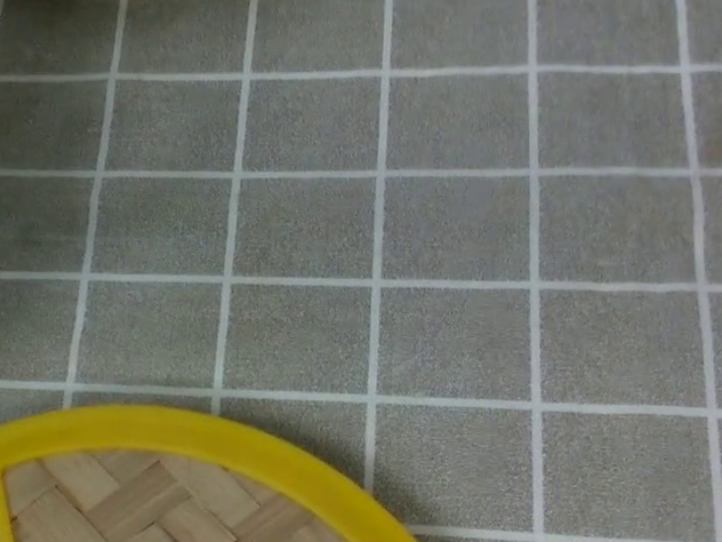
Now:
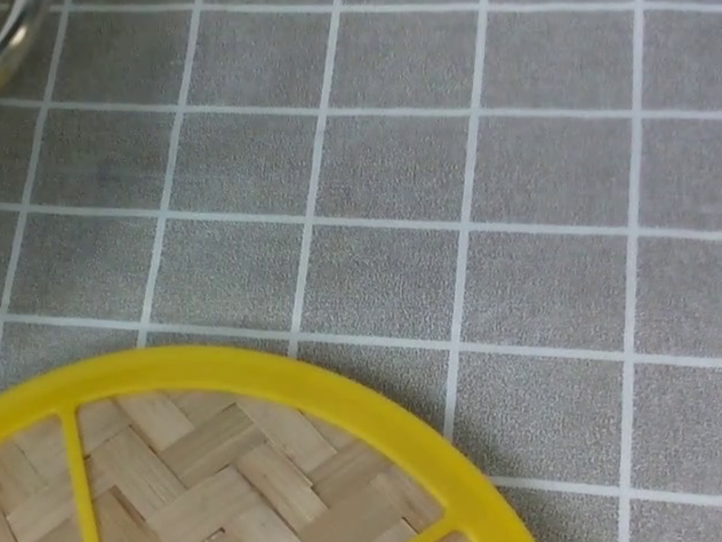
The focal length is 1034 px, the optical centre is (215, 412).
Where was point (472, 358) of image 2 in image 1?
[388, 410]
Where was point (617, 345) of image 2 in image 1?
[524, 395]
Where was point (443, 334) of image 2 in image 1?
[360, 387]
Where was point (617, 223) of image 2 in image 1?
[519, 277]
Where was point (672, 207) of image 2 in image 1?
[571, 260]
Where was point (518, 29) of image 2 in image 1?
[419, 93]
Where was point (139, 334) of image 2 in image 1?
[65, 394]
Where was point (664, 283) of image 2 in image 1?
[567, 333]
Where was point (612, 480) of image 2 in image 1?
[526, 526]
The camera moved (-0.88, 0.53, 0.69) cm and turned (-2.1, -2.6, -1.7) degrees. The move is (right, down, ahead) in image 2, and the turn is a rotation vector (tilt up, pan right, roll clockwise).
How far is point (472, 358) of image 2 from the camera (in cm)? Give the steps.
In image 1: (388, 410)
Lens distortion: small
Corrected for the turn = (388, 410) rotated by (2.1, 2.6, 1.7) degrees = (437, 378)
Shift in x = 437 - 472 = -35 px
Pixels from centre = 437 - 215 = 222 px
Depth = (focal length · move right - pixels from centre · move ahead) / shift = (1034 · (-0.88) - 222 · 0.69) / (-35) = (-909.92 - 153.18) / (-35) = -1063.1 / (-35) = 30.4 cm
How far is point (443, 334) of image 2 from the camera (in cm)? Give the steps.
In image 1: (360, 387)
Lens distortion: small
Corrected for the turn = (360, 387) rotated by (2.1, 2.6, 1.7) degrees = (410, 354)
Shift in x = 410 - 443 = -33 px
Pixels from centre = 410 - 215 = 195 px
Depth = (focal length · move right - pixels from centre · move ahead) / shift = (1034 · (-0.88) - 195 · 0.69) / (-33) = (-909.92 - 134.55) / (-33) = -1044.47 / (-33) = 31.7 cm
